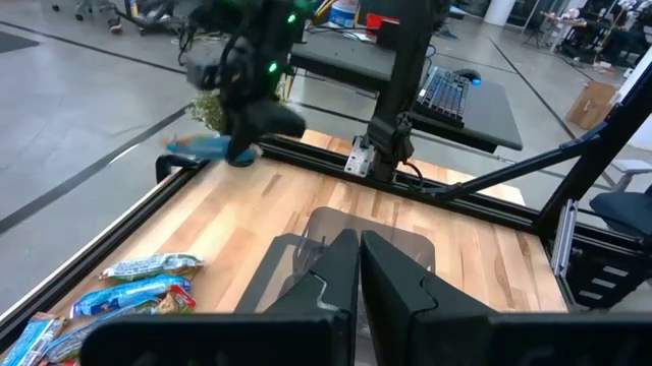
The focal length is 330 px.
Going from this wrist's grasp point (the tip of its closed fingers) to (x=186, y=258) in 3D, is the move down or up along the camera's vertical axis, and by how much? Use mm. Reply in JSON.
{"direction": "down", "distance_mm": 85}

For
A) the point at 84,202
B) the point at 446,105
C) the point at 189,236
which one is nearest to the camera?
the point at 189,236

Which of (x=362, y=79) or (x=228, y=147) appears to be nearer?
(x=228, y=147)

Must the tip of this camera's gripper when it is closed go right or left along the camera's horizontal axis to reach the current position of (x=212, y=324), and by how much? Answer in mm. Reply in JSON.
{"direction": "left", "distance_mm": 22}

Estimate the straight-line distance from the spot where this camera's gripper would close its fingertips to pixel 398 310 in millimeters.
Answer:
45

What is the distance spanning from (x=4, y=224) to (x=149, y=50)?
2488 millimetres

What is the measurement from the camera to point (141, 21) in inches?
139.01

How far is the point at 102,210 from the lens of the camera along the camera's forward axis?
5.307 feet

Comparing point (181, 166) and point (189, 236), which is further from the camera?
point (181, 166)

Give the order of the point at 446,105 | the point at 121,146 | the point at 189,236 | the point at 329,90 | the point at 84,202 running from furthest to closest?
the point at 329,90, the point at 121,146, the point at 84,202, the point at 446,105, the point at 189,236

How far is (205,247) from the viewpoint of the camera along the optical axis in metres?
0.524

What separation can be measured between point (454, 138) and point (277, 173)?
0.533 metres

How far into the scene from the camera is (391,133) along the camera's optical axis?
65.1 cm

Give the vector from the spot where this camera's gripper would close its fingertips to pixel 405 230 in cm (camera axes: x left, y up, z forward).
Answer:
(-13.9, -6.6, 52.8)

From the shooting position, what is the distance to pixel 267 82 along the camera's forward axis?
0.396m

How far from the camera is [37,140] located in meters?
1.955

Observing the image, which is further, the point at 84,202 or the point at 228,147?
the point at 84,202

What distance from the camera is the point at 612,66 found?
176.66 inches

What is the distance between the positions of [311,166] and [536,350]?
2.335ft

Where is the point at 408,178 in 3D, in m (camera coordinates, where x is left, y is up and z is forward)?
(-0.178, 0.017, 0.742)

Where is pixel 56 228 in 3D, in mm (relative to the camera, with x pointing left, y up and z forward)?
(1250, -194, 1498)

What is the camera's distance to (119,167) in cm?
190.0

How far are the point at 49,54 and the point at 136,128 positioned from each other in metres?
1.525

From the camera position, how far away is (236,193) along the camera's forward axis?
25.14 inches

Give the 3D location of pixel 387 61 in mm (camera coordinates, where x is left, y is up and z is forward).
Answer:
(-185, 393, 1034)

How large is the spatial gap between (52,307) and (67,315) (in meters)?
0.026

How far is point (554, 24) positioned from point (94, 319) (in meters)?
6.161
